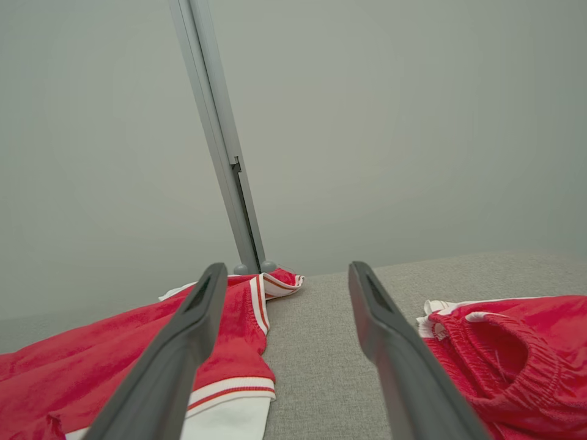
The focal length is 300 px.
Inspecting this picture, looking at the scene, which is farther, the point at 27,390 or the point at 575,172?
the point at 575,172

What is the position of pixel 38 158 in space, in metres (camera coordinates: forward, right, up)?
(0.669, -0.585, 0.142)

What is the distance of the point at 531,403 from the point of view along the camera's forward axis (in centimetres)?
14.9

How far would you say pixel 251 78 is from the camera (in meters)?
0.621

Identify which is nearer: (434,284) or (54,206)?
(434,284)

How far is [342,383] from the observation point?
225 millimetres

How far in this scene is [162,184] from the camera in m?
0.685

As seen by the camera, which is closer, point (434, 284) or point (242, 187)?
point (434, 284)

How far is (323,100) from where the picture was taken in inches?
24.80

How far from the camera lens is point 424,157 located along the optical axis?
65.6 centimetres

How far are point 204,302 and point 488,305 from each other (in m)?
0.258

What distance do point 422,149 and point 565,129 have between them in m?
0.292

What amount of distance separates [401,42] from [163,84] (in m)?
0.475

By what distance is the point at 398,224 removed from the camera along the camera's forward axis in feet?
2.293

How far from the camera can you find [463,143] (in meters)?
0.646

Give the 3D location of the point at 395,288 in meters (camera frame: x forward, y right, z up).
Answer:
(0.344, 0.116, -0.079)

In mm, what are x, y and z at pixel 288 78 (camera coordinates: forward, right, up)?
(620, -10, 280)

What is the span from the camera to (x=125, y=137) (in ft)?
2.154

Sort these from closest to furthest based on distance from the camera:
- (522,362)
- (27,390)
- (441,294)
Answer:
(522,362)
(27,390)
(441,294)

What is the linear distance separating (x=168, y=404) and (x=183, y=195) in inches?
26.73

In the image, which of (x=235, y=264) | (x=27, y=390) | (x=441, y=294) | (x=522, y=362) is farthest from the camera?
(x=235, y=264)

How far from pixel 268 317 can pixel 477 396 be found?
0.205m

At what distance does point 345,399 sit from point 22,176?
857mm
